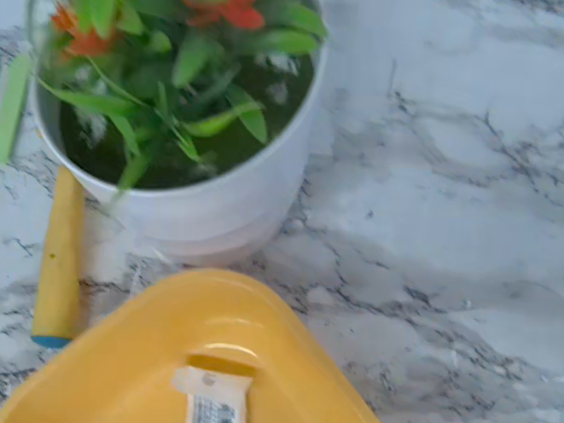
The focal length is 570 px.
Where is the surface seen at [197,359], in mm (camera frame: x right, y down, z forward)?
(-48, 77, 308)

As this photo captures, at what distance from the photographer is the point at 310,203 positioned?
352 mm

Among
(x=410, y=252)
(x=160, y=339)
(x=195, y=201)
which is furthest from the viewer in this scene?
(x=410, y=252)

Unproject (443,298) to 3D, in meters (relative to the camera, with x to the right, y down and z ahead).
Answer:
(0.084, 0.046, 0.322)

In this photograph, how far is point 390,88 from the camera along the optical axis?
1.262ft

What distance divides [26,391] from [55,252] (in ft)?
0.306

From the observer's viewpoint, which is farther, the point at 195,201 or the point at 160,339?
the point at 160,339

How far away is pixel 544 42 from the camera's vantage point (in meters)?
0.393

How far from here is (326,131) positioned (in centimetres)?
37.4

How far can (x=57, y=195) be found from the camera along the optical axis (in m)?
0.334

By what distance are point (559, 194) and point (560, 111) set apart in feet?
0.168

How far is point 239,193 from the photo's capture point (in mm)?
239

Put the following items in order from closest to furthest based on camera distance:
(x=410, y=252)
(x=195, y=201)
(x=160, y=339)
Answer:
(x=195, y=201), (x=160, y=339), (x=410, y=252)

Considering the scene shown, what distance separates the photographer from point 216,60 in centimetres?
21.6

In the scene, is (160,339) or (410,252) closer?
(160,339)

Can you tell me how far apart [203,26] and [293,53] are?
40 millimetres

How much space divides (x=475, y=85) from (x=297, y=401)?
21.0 centimetres

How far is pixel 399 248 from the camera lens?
336 mm

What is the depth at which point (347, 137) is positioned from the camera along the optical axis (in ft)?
1.215

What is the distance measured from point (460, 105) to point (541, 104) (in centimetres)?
4.4

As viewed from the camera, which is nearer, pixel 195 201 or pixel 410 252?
pixel 195 201

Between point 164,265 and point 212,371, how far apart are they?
0.074m

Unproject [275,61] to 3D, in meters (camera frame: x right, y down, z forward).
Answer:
(-0.005, -0.053, 0.242)
